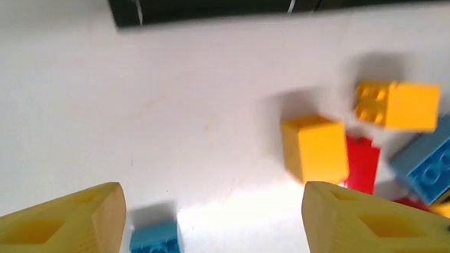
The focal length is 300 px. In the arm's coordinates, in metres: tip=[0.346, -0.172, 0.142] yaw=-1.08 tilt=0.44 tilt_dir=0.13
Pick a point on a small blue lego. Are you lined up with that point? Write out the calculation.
Small blue lego: pixel (154, 247)
Spot straight below the gripper: (184, 128)
Error right in the image ≈ -0.022 m
Error up in the image ≈ -0.075 m
Image right, in the arm's axes = (cos(yaw), sin(yaw)) = (cos(-1.08), sin(-1.08)) = (0.471, -0.882)
Image up, in the arm's axes = (-sin(yaw), cos(yaw)) = (0.882, 0.471)
Move = error right × image right + error up × image up = -0.022 × (0.471, -0.882) + (-0.075) × (0.882, 0.471) = (-0.077, -0.016) m
Target = tip + move = (0.346, -0.172) + (-0.077, -0.016) = (0.269, -0.188) m
Length of the move = √((-0.077)² + (-0.016)²) = 0.079 m
Lined up (within 0.02 m)? 0.079 ≥ 0.02, so no
